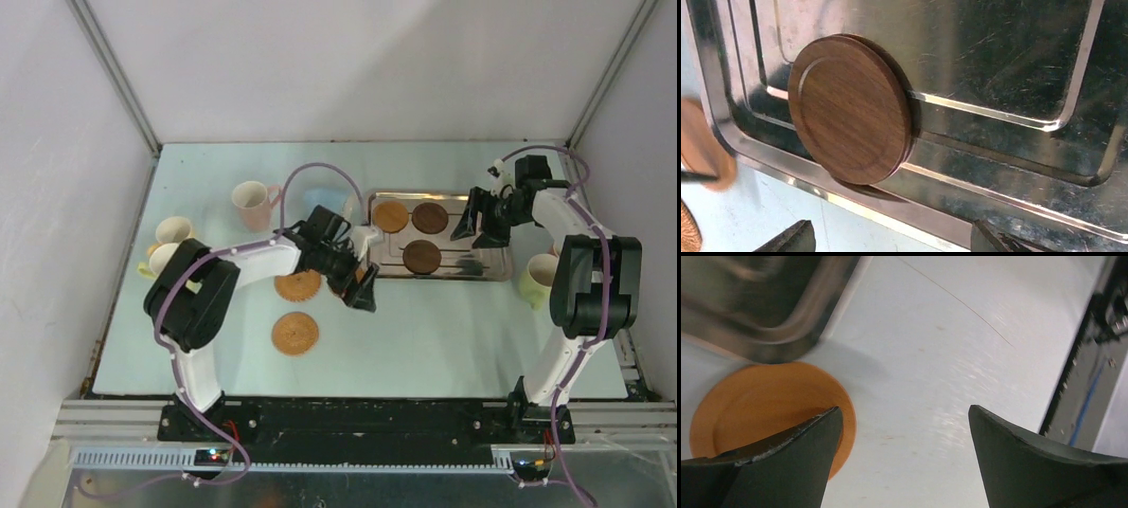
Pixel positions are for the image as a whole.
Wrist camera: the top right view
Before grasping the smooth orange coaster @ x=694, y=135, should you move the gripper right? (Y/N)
N

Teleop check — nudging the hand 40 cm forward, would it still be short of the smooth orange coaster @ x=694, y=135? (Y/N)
N

